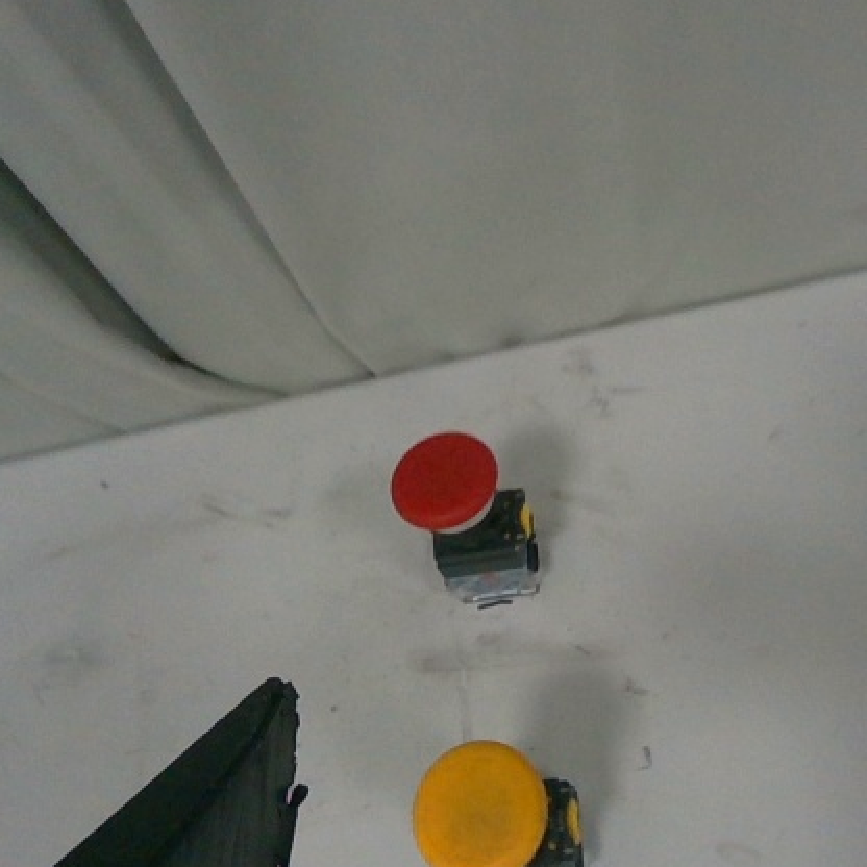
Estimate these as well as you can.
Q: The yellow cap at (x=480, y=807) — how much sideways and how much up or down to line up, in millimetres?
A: 23 mm left, 119 mm down.
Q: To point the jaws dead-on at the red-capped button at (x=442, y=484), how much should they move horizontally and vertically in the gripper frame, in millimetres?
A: 40 mm left, 70 mm down.
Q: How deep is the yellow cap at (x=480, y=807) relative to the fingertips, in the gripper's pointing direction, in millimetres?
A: 79 mm.
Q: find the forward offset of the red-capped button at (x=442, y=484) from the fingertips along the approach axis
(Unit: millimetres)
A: 173 mm.
